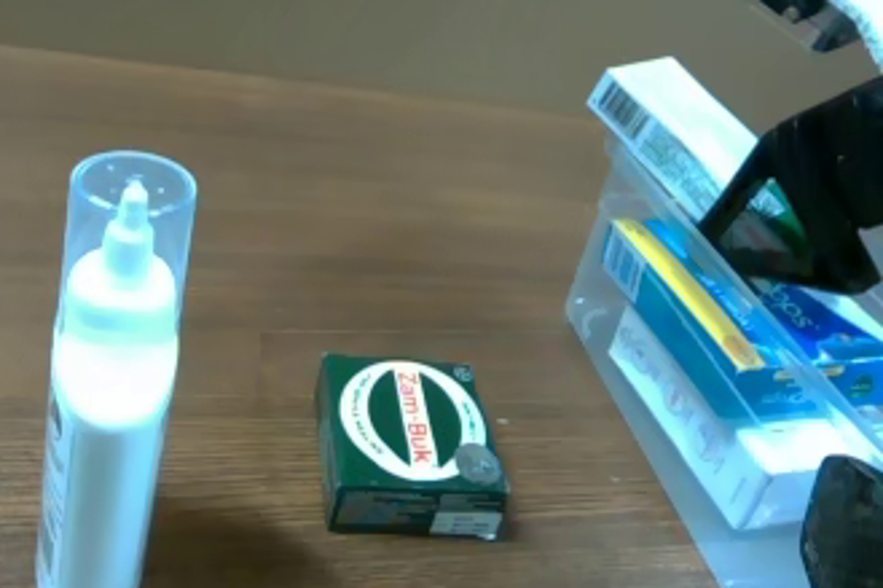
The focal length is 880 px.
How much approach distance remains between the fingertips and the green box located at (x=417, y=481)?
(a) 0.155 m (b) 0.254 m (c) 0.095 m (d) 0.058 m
a
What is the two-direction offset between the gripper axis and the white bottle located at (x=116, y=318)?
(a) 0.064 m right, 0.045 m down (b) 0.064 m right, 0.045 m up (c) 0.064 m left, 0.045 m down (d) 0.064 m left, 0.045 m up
c
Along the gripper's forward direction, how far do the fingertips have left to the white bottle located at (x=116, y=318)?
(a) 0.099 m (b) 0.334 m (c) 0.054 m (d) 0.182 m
a
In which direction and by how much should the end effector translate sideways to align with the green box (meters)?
0.009 m right
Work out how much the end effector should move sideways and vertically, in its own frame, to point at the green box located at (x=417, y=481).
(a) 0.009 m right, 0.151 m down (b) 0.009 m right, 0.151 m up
a
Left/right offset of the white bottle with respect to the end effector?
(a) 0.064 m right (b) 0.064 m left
b
